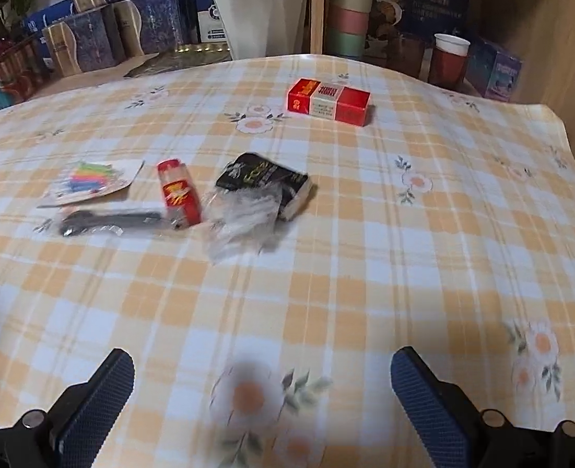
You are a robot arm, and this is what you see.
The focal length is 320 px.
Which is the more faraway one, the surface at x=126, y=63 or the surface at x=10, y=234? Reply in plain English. The surface at x=126, y=63, by depth.
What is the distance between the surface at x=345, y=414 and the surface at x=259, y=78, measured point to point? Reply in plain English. 42.7 centimeters
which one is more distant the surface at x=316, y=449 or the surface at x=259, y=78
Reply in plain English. That's the surface at x=259, y=78.
